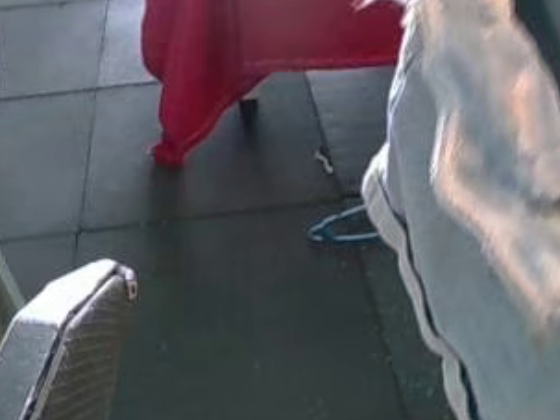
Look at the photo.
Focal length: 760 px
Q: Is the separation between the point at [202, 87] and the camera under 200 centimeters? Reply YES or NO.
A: YES.
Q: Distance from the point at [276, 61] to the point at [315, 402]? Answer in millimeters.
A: Approximately 503 millimeters.
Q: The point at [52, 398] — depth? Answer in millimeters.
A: Approximately 77 millimeters.
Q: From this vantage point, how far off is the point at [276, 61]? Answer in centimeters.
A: Approximately 114 centimeters.
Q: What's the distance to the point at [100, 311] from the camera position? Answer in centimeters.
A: Approximately 10 centimeters.
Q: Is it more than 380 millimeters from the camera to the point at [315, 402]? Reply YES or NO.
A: YES.
